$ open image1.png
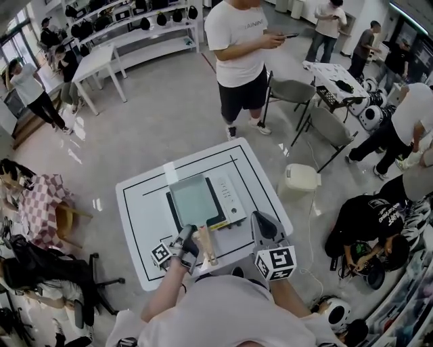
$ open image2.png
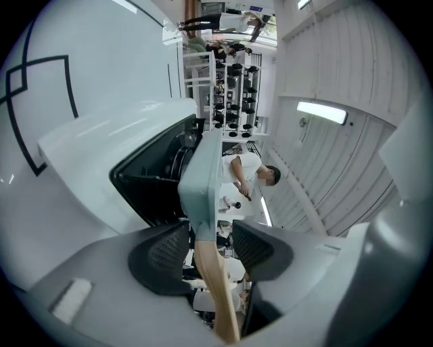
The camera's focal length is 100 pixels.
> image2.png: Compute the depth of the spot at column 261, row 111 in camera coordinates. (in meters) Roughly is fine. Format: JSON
{"value_m": 3.3}
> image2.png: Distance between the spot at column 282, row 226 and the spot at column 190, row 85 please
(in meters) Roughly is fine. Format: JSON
{"value_m": 4.9}
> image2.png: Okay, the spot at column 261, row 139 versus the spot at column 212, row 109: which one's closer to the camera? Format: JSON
{"value": "spot at column 212, row 109"}
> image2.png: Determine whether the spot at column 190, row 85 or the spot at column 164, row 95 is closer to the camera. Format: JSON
{"value": "spot at column 164, row 95"}
